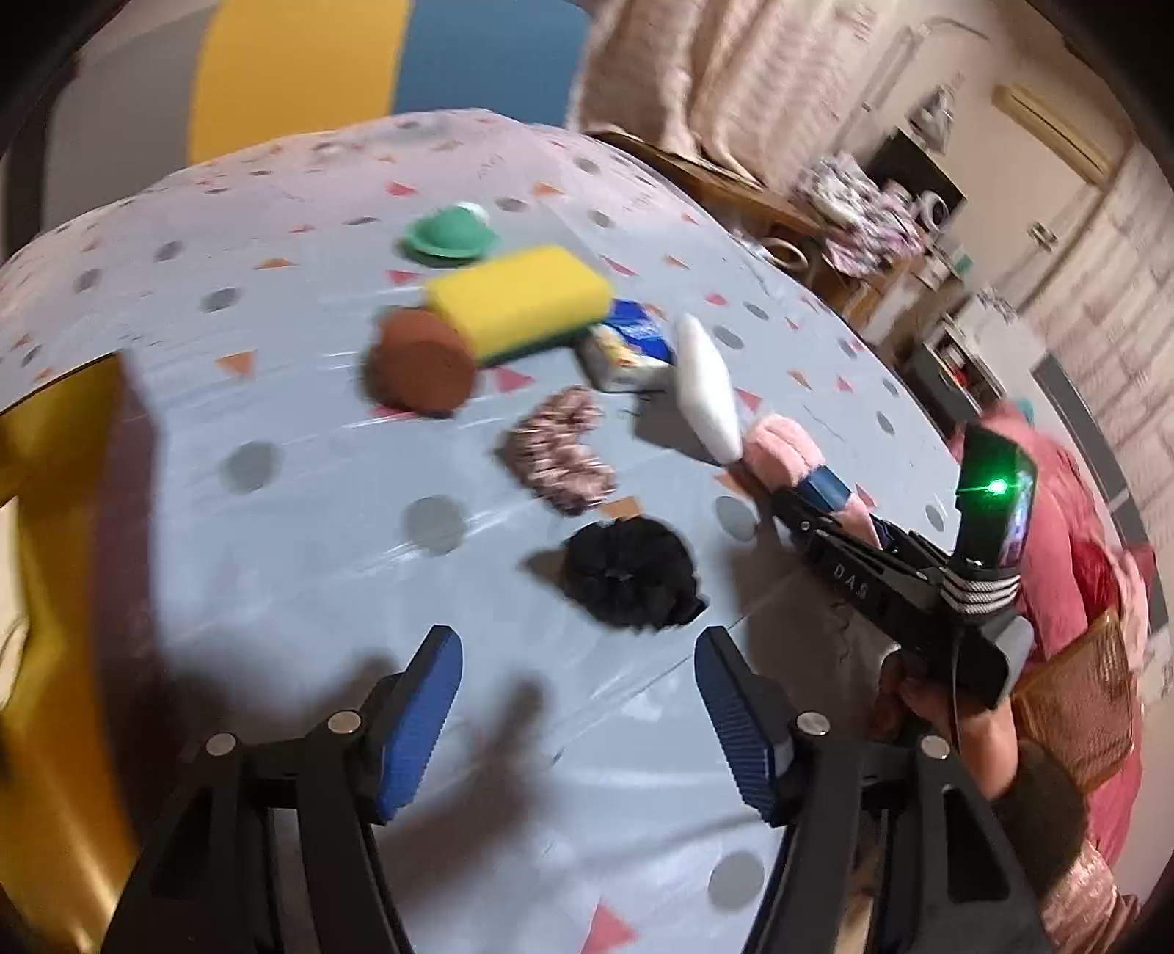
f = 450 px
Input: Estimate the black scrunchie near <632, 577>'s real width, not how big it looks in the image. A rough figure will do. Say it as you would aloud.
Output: six centimetres
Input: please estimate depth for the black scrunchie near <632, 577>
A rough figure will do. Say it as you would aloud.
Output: nineteen centimetres
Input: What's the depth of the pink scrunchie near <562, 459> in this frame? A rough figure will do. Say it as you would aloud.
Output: twenty-two centimetres
